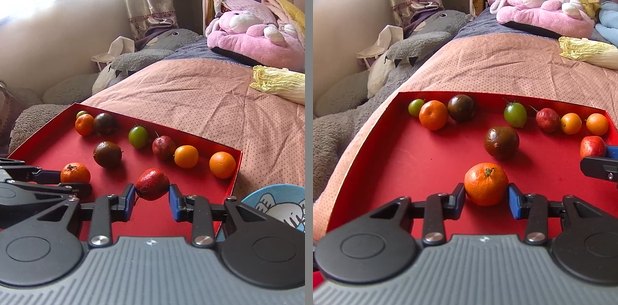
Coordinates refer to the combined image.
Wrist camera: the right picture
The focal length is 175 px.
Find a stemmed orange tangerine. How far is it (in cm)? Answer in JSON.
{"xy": [486, 184], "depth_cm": 14.0}
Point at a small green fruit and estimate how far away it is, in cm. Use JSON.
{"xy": [416, 107], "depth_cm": 23.6}
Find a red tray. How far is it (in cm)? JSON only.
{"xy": [426, 160], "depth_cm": 20.2}
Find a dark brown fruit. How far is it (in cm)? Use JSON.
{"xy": [501, 142], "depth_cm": 18.4}
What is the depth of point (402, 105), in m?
0.249
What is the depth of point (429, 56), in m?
0.709
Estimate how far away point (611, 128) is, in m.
0.214
